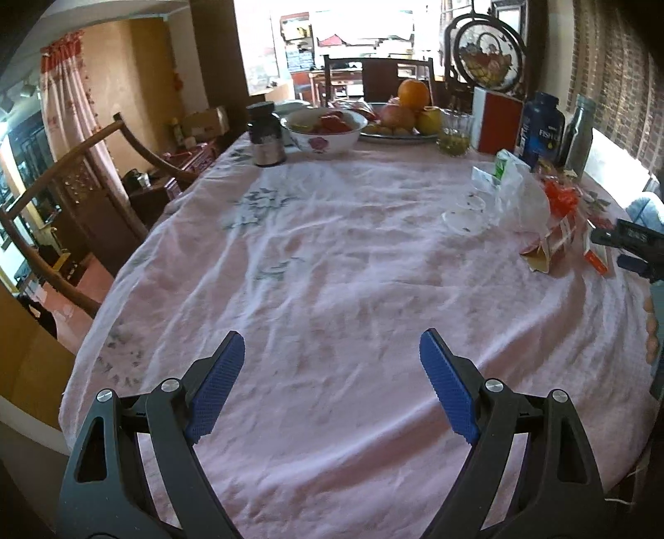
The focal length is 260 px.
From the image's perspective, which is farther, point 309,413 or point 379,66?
point 379,66

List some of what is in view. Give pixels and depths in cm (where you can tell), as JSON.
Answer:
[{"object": "fruit plate", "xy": [407, 120], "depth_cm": 45.8}, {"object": "pink tablecloth", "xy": [332, 270], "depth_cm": 23.9}, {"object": "flowered bowl", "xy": [324, 133]}, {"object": "wooden chair", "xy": [83, 199]}, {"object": "dark jar", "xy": [266, 133], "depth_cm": 38.7}]

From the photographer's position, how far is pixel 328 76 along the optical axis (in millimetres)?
1011

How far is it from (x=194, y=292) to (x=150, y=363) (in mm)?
85

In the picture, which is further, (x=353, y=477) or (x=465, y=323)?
(x=465, y=323)

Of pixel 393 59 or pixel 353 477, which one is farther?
pixel 393 59

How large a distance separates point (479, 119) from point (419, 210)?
0.33 m

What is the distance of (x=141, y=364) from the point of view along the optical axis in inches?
6.61

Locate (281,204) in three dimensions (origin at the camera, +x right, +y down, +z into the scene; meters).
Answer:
(-0.067, -0.080, 0.323)

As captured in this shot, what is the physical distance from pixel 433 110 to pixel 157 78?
7.509 feet

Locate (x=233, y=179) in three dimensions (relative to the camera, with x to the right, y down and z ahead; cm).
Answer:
(-16.1, -14.0, 37.8)

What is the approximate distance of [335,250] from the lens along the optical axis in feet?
0.84

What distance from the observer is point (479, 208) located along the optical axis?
29.6 centimetres

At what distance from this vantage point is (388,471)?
0.12 metres

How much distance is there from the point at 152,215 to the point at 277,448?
71.71 inches

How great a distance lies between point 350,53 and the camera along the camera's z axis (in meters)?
3.44

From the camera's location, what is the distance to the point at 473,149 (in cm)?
44.8

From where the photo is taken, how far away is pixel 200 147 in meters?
1.68
